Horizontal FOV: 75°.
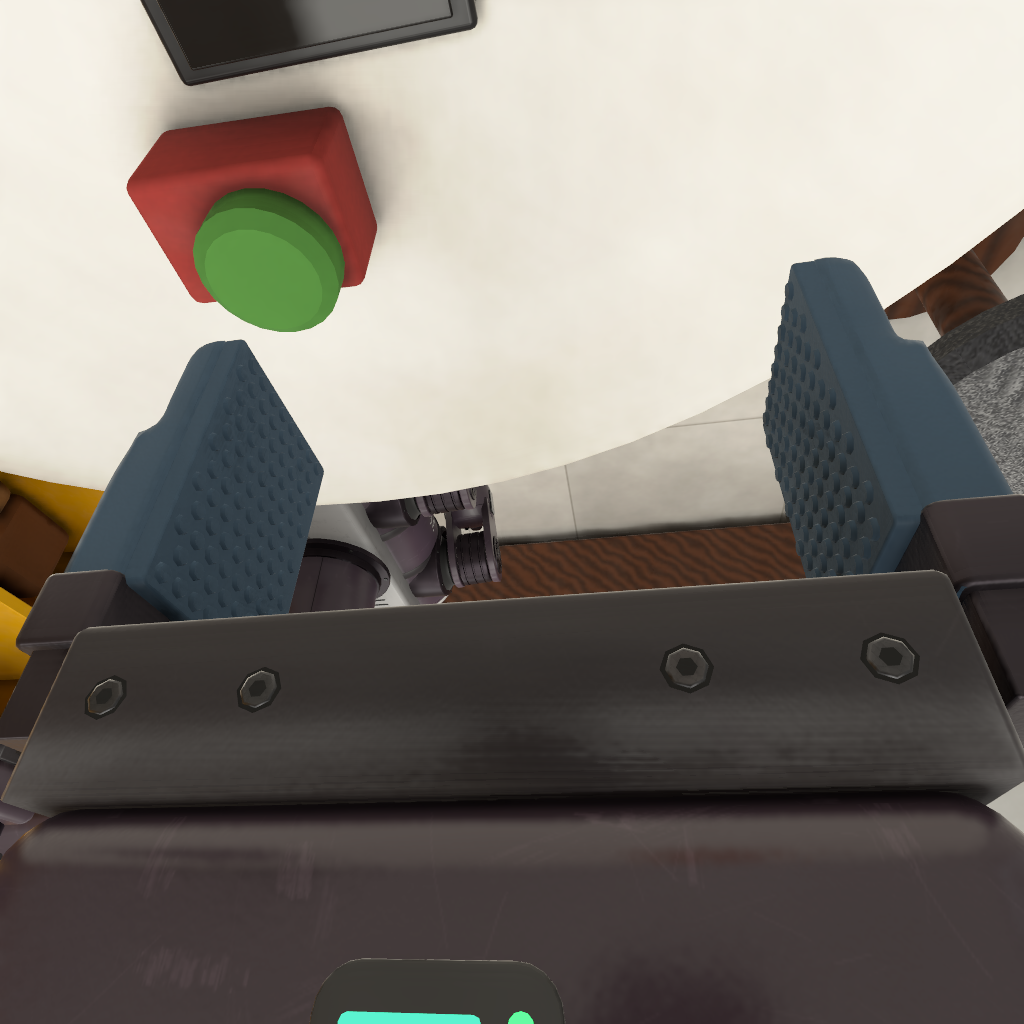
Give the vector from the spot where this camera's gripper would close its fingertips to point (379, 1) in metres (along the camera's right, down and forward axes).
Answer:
(-0.060, -0.202, 0.166)

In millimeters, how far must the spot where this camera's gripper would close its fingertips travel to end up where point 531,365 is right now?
356

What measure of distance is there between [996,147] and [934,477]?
0.390 meters

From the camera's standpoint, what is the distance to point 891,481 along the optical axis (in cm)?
7.9

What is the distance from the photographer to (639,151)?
1.165 feet

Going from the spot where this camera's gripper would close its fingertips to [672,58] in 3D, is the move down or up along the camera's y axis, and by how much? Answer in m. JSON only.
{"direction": "up", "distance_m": 0.194}

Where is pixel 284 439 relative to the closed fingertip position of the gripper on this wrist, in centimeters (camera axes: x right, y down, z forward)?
(-4.6, 1.1, 0.3)

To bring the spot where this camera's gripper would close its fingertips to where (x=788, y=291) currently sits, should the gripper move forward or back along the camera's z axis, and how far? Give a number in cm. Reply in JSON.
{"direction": "back", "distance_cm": 2.2}

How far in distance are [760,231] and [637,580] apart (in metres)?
1.509

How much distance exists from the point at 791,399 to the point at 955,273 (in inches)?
48.78

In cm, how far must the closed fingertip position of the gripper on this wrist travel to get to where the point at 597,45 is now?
27.5

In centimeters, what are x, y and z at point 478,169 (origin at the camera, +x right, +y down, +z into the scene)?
(-1.8, -18.8, 36.5)

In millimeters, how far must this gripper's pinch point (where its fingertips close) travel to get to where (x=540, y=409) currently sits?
386

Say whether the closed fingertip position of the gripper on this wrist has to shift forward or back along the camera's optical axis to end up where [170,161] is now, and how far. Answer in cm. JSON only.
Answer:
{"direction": "forward", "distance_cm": 19.3}

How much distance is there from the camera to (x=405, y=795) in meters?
0.061

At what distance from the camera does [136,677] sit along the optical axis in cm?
7.2

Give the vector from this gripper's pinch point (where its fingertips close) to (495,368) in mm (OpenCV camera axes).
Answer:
(-13, -78, 349)

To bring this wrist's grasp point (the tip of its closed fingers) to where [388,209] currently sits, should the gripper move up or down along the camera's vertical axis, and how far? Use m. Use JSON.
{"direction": "up", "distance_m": 0.150}

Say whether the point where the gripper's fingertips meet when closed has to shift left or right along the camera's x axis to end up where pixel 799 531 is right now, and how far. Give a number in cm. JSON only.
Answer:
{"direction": "right", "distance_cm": 4.9}

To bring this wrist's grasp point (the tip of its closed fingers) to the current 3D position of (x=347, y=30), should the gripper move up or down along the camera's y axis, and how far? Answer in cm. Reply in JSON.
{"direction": "up", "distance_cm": 19.6}
